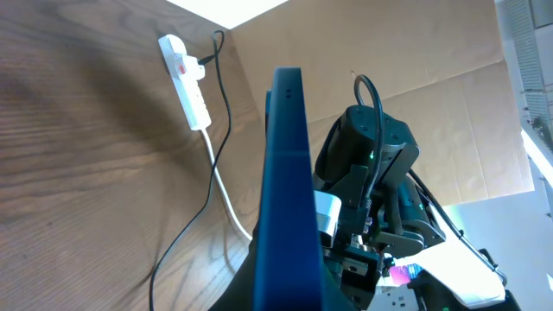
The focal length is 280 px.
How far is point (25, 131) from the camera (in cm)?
30.8
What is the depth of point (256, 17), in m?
0.94
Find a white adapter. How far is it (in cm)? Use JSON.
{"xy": [187, 72], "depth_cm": 57.5}
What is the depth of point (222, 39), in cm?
90.5
